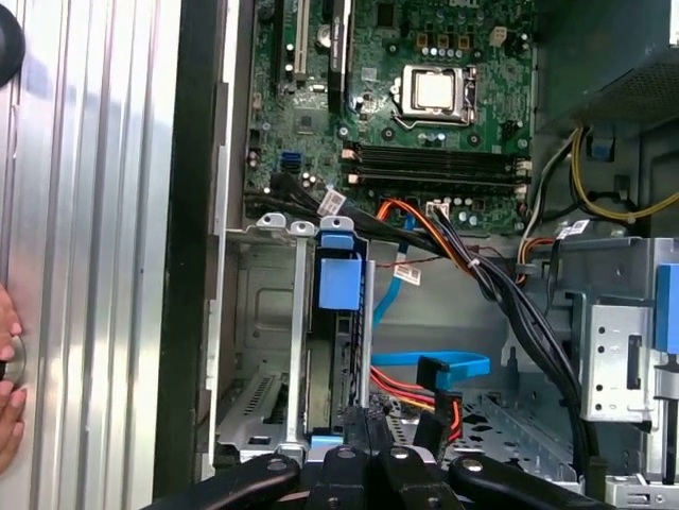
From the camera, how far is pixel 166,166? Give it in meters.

In camera coordinates, pixel 166,166 has a depth of 0.38 m.

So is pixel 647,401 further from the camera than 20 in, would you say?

No.

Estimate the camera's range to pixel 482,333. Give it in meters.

Along the camera's viewing axis, pixel 482,333 is 0.38 m out.

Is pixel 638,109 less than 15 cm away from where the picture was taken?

No.

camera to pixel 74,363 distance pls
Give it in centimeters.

From the viewpoint of this photo, pixel 74,363 is 37 cm away.

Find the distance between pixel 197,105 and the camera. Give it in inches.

From where the picture was taken, pixel 197,105 is about 8 in away.

